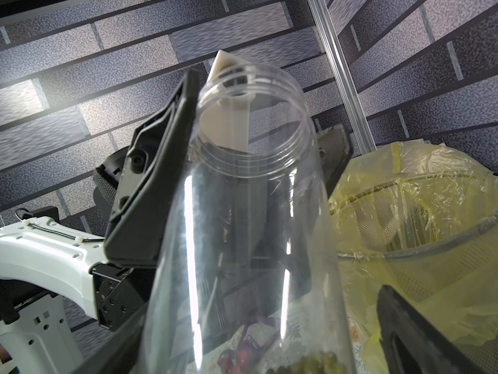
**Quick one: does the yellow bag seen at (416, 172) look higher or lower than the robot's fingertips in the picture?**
In the picture, the yellow bag seen at (416, 172) appears higher than the robot's fingertips.

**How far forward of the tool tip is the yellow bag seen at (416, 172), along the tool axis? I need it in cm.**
I'd say 29.0 cm.

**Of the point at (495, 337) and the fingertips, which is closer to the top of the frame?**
The fingertips are nearer the top of the frame than the point at (495, 337).

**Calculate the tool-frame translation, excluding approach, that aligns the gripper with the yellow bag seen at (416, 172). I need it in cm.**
The gripper should go 24.0 cm to the right and 9.8 cm down.

